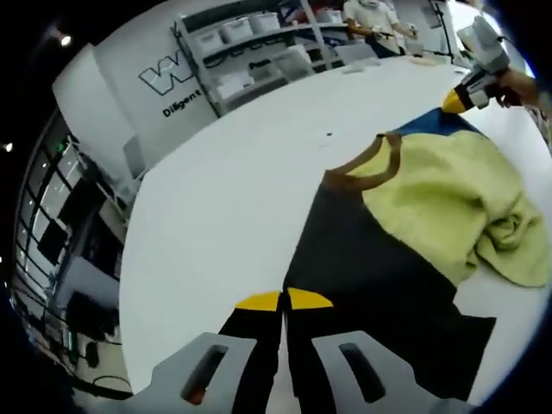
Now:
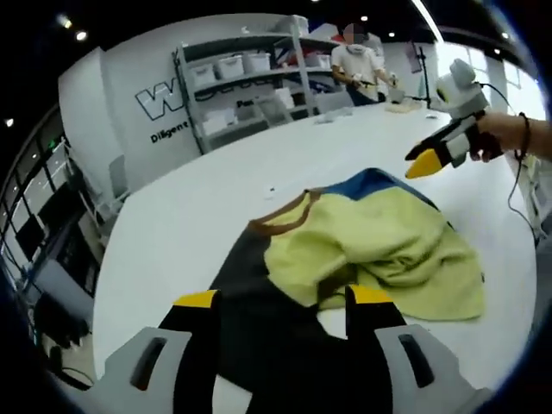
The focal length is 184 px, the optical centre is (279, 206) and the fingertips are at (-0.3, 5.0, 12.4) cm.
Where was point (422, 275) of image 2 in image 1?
[521, 236]
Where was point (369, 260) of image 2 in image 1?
[498, 217]
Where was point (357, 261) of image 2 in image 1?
[491, 220]
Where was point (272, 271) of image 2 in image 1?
[398, 236]
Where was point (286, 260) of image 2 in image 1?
[405, 220]
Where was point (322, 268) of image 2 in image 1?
[468, 230]
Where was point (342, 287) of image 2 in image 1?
[472, 255]
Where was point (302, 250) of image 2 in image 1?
[420, 207]
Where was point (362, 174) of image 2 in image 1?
[434, 113]
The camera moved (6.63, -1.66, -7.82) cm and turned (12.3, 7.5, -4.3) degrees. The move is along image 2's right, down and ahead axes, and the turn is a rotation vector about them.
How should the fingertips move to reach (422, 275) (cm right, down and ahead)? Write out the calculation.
Match in image 1: (521, 236)
Lens distortion: too large to triangulate
Depth by eye ≈ 14.1 cm
Right of the camera ≈ 15.1 cm
Down from the camera ≈ 7.3 cm
Offset = (right, down, depth) - fingertips = (15.1, 7.3, 14.1) - (-0.3, 5.0, 12.4) = (15.4, 2.3, 1.7) cm
Between the fingers? no
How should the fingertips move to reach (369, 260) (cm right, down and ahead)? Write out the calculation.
Match in image 1: (498, 217)
Lens distortion: too large to triangulate
Depth by eye ≈ 15.3 cm
Right of the camera ≈ 8.4 cm
Down from the camera ≈ 5.0 cm
Offset = (right, down, depth) - fingertips = (8.4, 5.0, 15.3) - (-0.3, 5.0, 12.4) = (8.7, 0.0, 2.9) cm
Between the fingers? no
